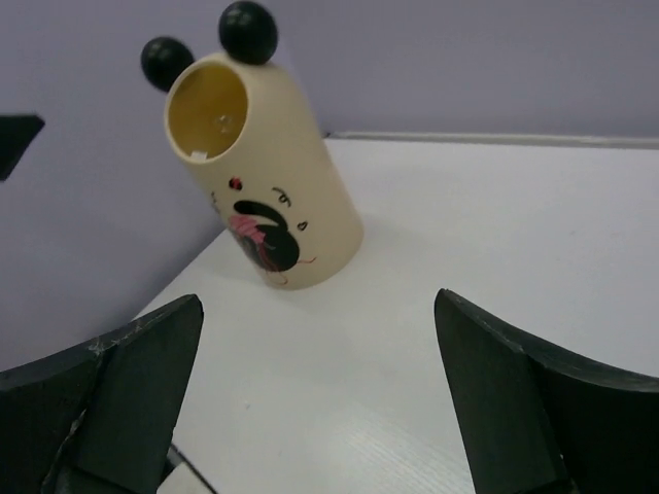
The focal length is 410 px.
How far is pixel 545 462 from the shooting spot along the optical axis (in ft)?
0.24

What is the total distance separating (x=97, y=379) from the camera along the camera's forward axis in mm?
84

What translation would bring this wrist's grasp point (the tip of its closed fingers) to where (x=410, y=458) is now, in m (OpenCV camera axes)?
(0.085, 0.193, 0.262)

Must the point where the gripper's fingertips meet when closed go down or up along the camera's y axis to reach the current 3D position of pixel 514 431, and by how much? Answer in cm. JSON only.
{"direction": "down", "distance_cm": 1.9}

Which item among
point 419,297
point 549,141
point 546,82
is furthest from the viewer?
point 549,141

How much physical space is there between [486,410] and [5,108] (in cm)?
77.6

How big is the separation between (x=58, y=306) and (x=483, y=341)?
2.668 ft

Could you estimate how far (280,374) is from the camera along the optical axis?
0.55 m

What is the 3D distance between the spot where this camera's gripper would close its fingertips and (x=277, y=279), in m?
0.51

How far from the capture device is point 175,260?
0.86 metres

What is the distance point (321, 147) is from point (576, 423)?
554 millimetres

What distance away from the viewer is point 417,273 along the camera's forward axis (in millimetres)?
583

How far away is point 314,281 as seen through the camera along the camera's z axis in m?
0.65

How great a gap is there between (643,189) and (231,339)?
2.036 ft

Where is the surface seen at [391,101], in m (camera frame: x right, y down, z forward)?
(0.129, -0.319, 0.870)

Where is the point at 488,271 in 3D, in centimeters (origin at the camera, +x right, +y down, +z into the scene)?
(20.8, 2.8, 53.8)

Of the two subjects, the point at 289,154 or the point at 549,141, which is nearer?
the point at 289,154

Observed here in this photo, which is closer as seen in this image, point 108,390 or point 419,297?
point 108,390

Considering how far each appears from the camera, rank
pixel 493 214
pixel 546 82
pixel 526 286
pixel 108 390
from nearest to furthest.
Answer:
pixel 108 390 < pixel 526 286 < pixel 493 214 < pixel 546 82

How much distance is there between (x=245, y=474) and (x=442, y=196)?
0.50 metres

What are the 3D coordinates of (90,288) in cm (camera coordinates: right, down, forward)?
(-44.8, 7.1, 74.8)

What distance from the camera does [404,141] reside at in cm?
85.8

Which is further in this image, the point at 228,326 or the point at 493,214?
the point at 228,326

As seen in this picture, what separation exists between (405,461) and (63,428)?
0.40 meters

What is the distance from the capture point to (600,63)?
580 mm

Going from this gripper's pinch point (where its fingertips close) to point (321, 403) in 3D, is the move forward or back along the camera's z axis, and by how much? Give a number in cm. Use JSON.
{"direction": "forward", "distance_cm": 34.7}

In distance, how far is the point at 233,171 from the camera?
20.24 inches
